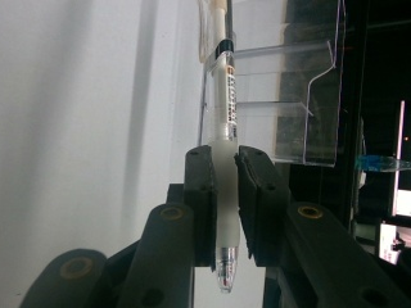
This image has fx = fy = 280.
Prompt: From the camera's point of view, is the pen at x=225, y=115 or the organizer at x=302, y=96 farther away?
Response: The organizer.

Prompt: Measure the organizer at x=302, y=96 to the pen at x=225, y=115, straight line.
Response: 123 mm.

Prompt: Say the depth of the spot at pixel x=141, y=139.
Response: 175 mm.

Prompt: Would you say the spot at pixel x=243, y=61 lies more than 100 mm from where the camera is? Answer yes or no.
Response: Yes.

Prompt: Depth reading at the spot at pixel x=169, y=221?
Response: 66 mm.

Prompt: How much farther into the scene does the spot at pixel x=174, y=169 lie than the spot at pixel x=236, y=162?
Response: 119 mm.

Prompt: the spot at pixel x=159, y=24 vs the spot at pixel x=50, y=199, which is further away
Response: The spot at pixel x=159, y=24.

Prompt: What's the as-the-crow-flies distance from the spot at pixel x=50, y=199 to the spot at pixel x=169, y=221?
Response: 84 mm.

